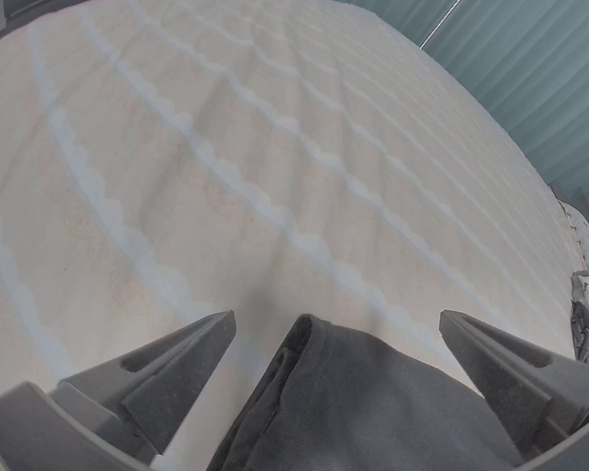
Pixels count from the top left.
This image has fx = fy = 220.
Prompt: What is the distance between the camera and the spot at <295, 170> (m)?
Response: 0.174 meters

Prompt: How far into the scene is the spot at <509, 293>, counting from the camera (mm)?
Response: 216 millimeters

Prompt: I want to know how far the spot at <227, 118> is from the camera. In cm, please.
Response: 17.3 centimeters

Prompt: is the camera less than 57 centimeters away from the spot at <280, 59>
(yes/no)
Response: yes

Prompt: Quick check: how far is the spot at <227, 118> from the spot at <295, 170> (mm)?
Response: 75 millimeters

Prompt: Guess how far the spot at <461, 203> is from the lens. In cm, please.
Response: 24.9 centimeters

